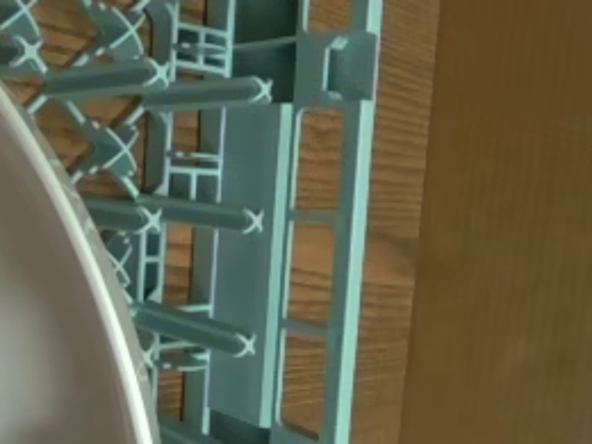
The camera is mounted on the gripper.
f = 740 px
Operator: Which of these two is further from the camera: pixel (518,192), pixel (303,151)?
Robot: Pixel (518,192), it's more distant.
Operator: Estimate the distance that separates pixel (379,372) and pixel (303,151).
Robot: About 22.1 cm, straight-line.
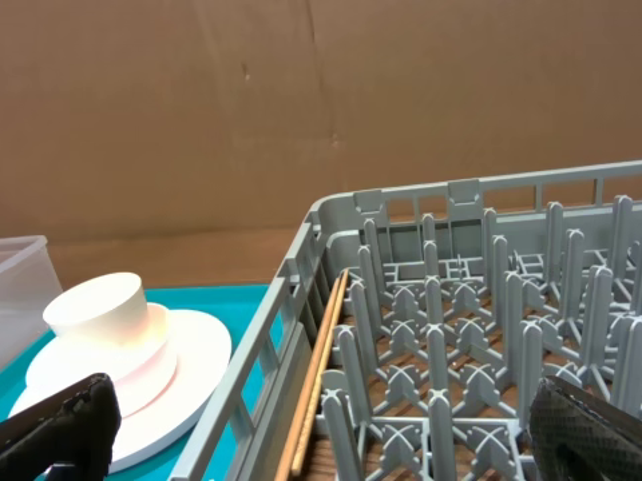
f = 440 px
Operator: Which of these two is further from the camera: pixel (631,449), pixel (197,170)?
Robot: Pixel (197,170), it's more distant.
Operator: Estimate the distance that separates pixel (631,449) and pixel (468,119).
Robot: About 53.7 cm, straight-line.
